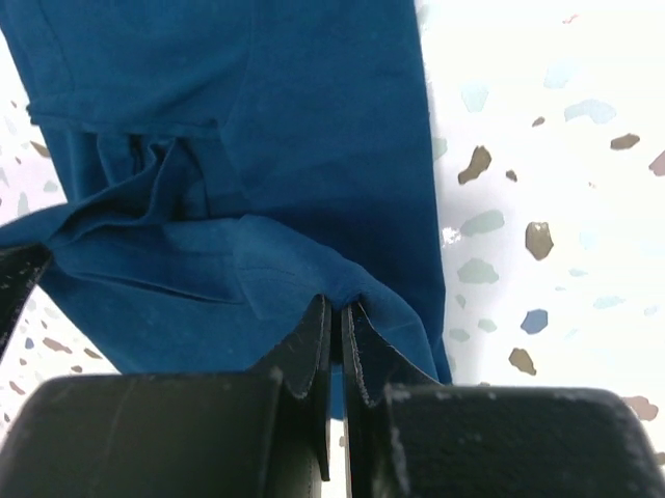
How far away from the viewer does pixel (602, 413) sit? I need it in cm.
3.2 centimetres
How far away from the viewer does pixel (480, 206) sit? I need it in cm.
19.8 centimetres
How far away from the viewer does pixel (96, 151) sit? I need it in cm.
23.5 centimetres
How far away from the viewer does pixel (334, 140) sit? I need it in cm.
19.9 centimetres
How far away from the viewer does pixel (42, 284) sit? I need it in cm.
23.1 centimetres
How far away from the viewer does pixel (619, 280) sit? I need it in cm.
19.1 centimetres
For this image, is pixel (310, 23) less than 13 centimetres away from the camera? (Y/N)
N
